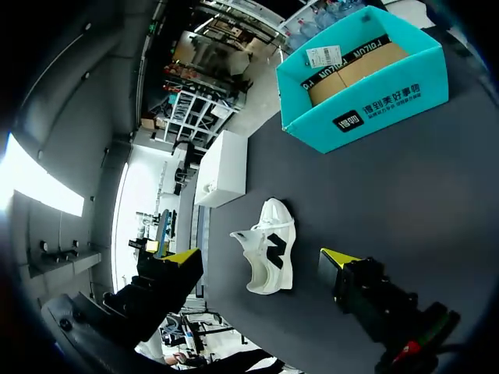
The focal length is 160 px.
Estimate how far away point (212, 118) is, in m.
4.016
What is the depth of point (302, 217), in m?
0.445
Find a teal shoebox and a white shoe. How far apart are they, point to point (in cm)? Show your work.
Teal shoebox: at (333, 118), depth ≈ 28.4 cm
White shoe: at (267, 243), depth ≈ 42.4 cm
Difference across the image ≈ 31.3 cm
Depth difference = 42.4 - 28.4 = 14.0 cm
Distance = sqrt(difference across the image^2 + depth difference^2) = sqrt(31.3^2 + 14.0^2) = 34.3 cm
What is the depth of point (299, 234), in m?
0.441
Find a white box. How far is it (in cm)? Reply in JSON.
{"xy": [221, 185], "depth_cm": 66.3}
